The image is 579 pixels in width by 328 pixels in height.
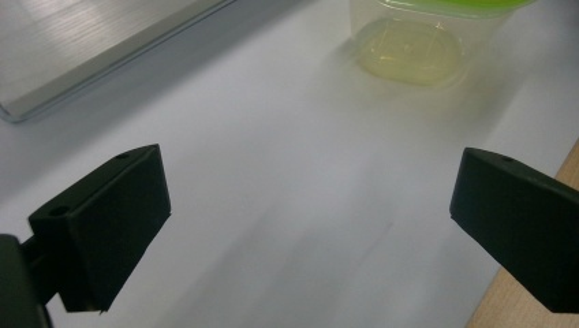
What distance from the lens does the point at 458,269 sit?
124 mm

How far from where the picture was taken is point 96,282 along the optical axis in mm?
62

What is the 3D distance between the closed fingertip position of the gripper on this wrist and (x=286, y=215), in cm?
3.4

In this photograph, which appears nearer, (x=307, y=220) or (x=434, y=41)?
(x=307, y=220)

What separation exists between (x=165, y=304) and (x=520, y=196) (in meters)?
0.12

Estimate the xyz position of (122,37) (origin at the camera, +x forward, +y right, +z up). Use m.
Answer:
(0.192, -0.109, 0.082)

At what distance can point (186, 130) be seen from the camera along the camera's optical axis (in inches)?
6.64

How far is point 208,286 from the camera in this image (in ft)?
0.40

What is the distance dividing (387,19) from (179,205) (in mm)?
196

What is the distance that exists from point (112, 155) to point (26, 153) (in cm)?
4.9

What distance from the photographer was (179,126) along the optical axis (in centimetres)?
17.0

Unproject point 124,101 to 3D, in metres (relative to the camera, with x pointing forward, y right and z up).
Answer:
(0.182, -0.101, 0.038)

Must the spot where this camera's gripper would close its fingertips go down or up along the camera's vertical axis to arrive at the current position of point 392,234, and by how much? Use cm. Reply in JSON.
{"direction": "down", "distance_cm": 2.5}

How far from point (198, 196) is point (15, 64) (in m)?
0.15

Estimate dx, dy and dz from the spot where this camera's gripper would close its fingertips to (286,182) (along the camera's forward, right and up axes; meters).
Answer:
(0.037, -0.012, -0.003)

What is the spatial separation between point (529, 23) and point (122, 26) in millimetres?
287

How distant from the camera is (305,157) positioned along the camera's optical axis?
0.515ft

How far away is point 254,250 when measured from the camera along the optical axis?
0.13 meters

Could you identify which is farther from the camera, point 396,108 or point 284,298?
point 396,108

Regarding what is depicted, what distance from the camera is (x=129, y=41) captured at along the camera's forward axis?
0.633 ft

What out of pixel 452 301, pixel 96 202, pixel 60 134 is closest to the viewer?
pixel 96 202

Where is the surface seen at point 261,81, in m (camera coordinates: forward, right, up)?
(0.189, -0.017, 0.052)

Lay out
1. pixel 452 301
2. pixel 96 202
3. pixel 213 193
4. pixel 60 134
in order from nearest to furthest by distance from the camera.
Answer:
pixel 96 202 → pixel 452 301 → pixel 213 193 → pixel 60 134

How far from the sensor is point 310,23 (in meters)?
0.22

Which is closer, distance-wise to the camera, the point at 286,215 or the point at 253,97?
the point at 286,215

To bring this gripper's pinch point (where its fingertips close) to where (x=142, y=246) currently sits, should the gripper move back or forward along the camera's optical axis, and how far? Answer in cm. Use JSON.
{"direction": "back", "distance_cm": 3.4}

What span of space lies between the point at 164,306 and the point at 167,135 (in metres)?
0.09
